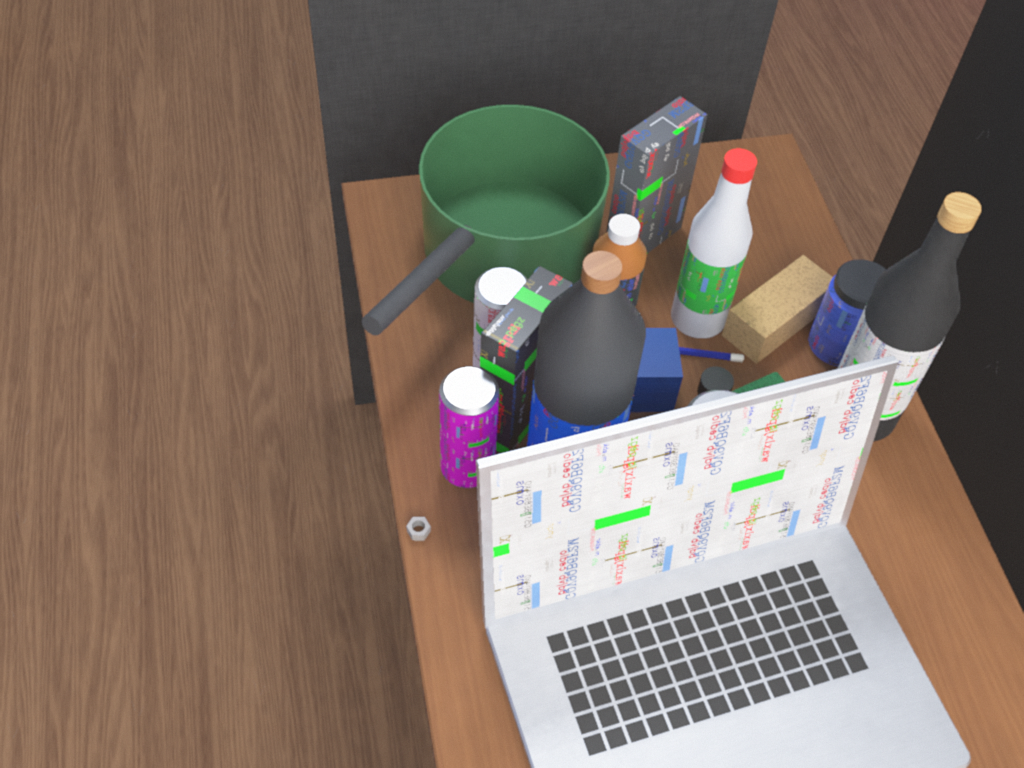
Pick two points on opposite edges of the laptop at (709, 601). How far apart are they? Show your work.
Actual size ≈ 36.1 cm
Edge pixels: (489, 641), (870, 572)
Size in pixels = √((870 − 489)² + (641 − 572)²) = 387 px
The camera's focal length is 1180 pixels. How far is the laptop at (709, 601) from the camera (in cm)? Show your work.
Distance = focal length × actual size ÷ size in pixels = 1180 × 36.1 ÷ 387 = 110.1 cm
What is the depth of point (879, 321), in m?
1.072
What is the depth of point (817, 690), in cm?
103.1
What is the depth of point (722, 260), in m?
1.167
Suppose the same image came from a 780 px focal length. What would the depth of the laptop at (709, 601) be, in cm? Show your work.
Distance = focal length × actual size ÷ size in pixels = 780 × 36.1 ÷ 387 = 72.8 cm
